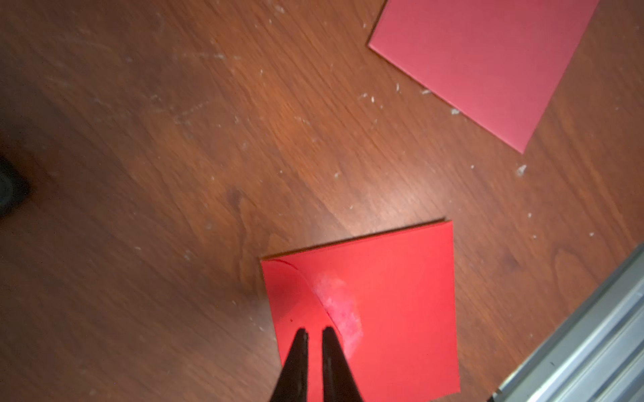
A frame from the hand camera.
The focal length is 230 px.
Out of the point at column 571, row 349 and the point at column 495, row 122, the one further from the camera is the point at column 571, row 349.
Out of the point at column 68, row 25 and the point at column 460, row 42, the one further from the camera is the point at column 460, row 42.
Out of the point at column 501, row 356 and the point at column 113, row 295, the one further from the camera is the point at column 501, row 356.
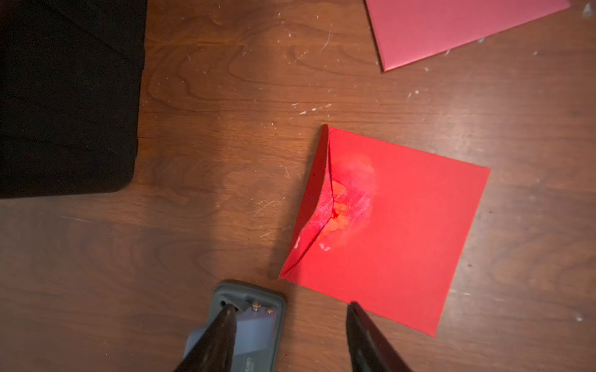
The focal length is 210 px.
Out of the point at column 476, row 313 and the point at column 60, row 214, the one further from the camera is the point at column 60, row 214.
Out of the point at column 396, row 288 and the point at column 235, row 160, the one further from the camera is the point at column 235, row 160.
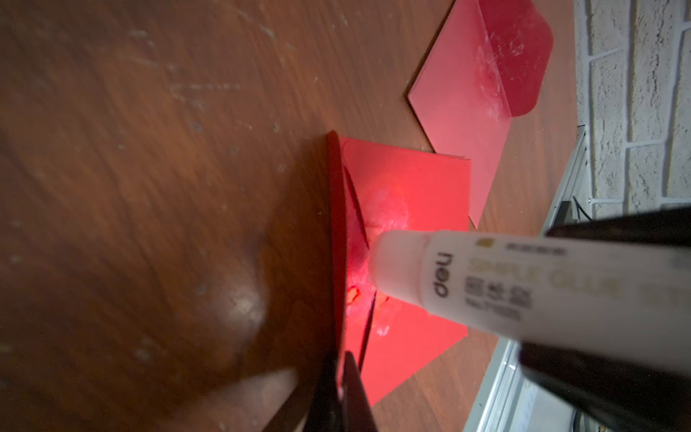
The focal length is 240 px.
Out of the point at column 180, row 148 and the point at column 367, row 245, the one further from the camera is the point at column 367, row 245.
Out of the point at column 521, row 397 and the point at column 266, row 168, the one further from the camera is the point at column 521, row 397.
